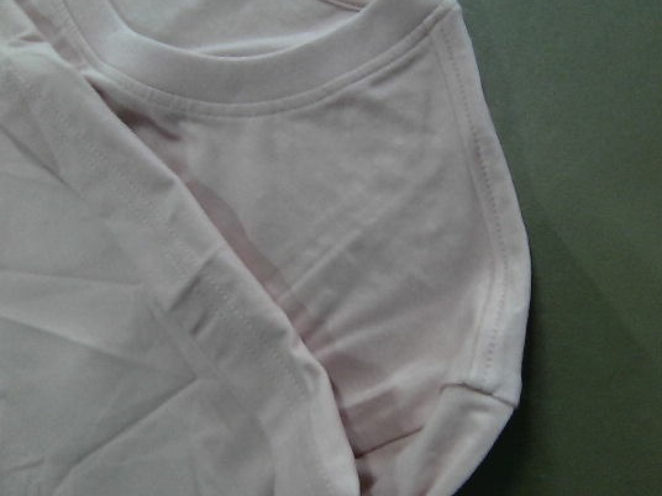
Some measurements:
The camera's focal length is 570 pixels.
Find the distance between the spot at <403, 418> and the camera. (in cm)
18.3 cm
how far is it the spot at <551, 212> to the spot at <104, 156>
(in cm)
15.9 cm
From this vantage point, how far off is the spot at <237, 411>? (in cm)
19.6 cm
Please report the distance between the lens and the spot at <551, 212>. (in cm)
17.6 cm
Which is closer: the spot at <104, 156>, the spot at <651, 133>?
the spot at <651, 133>
